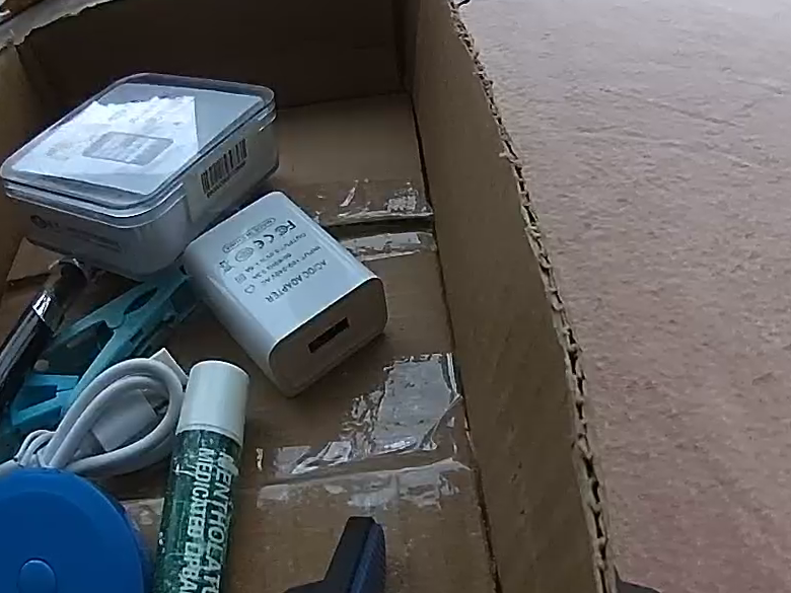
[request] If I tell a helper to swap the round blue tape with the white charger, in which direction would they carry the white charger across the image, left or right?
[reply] Left
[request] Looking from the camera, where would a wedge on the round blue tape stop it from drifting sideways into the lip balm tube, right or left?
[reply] Right
